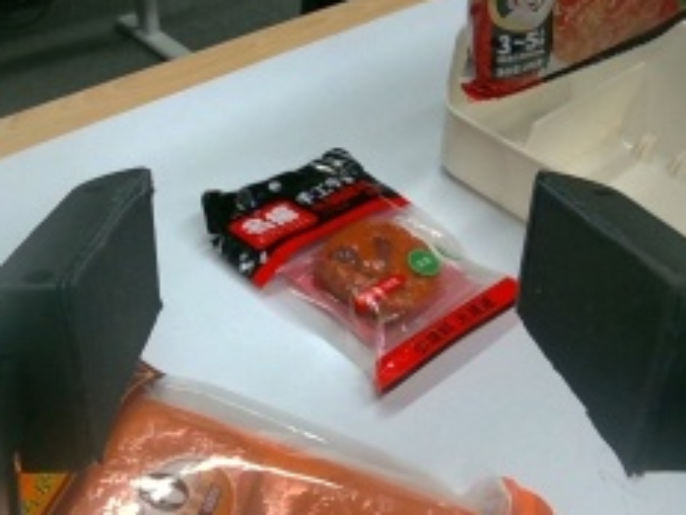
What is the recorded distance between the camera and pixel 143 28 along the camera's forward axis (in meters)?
1.839

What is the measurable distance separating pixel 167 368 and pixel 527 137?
266mm

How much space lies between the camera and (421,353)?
0.976 feet

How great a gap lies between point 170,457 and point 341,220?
164mm

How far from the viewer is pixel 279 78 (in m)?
0.494

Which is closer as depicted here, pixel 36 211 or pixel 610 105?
pixel 36 211

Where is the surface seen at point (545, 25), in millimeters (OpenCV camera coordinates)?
(105, -121, 338)

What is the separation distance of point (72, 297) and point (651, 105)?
0.444m

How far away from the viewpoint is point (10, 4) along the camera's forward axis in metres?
1.940

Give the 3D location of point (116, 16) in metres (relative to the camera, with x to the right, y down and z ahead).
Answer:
(-0.732, -0.779, 2.013)

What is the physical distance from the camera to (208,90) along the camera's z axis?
472 mm

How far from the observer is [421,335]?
305mm

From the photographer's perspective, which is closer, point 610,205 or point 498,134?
point 610,205

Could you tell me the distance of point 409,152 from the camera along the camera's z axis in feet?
1.431

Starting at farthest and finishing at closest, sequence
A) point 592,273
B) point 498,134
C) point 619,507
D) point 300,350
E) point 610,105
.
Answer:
point 610,105, point 498,134, point 300,350, point 619,507, point 592,273

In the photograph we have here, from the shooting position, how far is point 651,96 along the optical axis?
1.416 feet

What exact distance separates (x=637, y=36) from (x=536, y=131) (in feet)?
0.247

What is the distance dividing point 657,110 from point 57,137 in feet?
1.314

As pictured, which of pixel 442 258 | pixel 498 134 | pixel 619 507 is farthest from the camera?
pixel 498 134

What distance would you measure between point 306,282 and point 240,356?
5.2 cm

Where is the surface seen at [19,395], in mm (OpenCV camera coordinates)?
(-38, 16, 74)

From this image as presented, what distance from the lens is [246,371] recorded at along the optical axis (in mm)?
295
